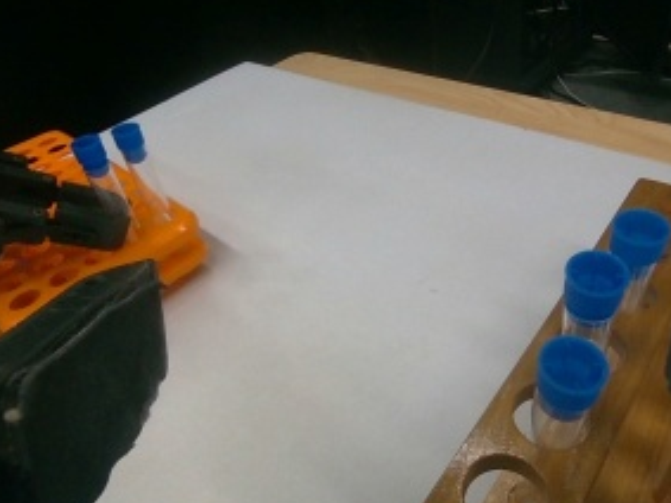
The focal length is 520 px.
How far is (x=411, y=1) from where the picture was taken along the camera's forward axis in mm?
1556

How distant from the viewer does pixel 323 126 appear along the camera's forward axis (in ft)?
1.658

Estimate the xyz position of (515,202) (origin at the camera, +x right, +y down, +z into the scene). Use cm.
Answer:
(13.0, -3.5, 36.5)

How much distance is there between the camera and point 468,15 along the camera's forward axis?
4.893 ft

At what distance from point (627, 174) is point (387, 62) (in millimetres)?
1475

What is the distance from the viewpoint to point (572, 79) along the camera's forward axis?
5.979 feet

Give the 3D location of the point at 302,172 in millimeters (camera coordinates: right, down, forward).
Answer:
(-28, -69, 447)

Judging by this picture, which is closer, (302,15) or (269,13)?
(269,13)

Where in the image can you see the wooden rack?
(620, 440)

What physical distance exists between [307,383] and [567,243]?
0.615 ft

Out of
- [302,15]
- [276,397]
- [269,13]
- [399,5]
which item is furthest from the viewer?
[399,5]

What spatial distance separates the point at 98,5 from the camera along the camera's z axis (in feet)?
3.221

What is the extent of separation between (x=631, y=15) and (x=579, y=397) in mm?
1899

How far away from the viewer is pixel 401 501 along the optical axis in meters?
0.223

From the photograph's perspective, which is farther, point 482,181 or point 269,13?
point 269,13

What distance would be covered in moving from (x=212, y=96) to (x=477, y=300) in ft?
1.440

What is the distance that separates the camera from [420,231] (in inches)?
14.14

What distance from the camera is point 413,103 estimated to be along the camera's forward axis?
0.511 m
